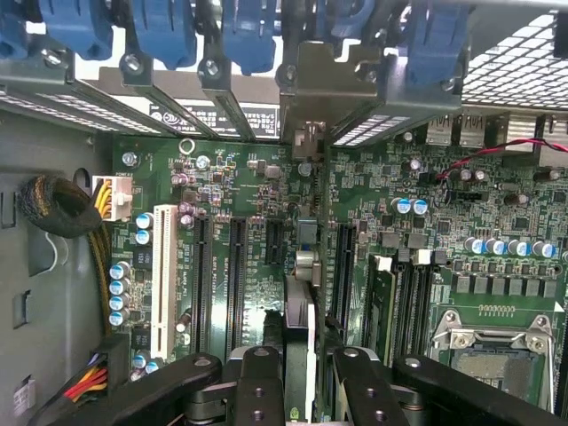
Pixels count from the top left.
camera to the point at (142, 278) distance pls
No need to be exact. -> 0.20 m
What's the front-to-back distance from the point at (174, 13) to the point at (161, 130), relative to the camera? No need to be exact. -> 0.10 m
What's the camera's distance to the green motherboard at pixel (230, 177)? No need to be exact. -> 0.20 m
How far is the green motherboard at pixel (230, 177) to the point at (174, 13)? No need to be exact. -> 0.13 m
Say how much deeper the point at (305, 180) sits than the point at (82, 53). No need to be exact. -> 0.12 m
